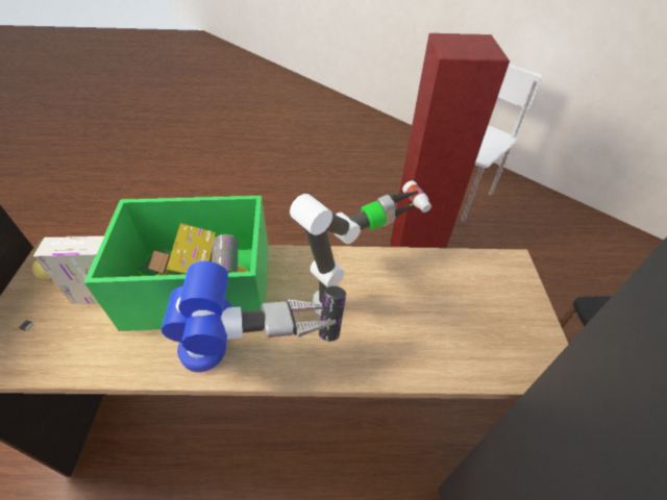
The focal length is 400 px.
**Question:** How far is the can at 332,311 from me, looking through this camera?
A: 58.9 inches B: 94.9 inches C: 36.5 inches
**Answer:** C

**Question:** Does the box at 190,249 fall at a range of less than 20 inches from the camera?
A: Yes B: No
**Answer:** B

**Question:** How far is the box at 190,249 away from the can at 332,311?
A: 16.7 inches B: 10.9 inches C: 7.1 inches D: 4.6 inches
**Answer:** A

**Question:** How far back from the lens is the bottle at 418,197?
A: 45.4 inches B: 66.8 inches C: 30.9 inches
**Answer:** A

